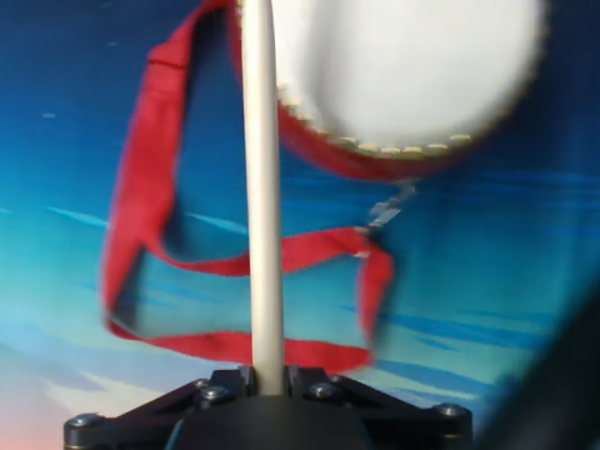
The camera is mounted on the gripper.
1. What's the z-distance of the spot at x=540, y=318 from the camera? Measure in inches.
16.4
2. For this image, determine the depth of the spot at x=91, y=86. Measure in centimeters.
39.0
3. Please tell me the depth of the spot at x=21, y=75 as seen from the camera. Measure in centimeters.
38.6
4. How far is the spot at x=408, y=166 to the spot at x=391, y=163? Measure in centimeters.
1.4
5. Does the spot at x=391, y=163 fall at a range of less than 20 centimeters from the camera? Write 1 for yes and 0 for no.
0
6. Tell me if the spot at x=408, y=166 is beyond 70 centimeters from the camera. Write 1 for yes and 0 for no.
0
